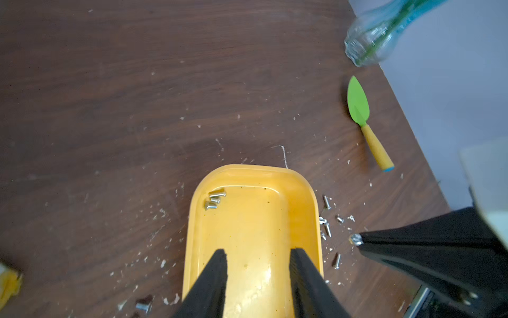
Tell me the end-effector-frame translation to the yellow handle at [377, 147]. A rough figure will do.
263 mm to the right, 68 mm down, 288 mm forward
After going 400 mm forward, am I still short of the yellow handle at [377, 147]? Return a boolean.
false
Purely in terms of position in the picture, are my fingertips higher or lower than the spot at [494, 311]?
higher
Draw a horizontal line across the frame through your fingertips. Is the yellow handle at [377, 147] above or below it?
above
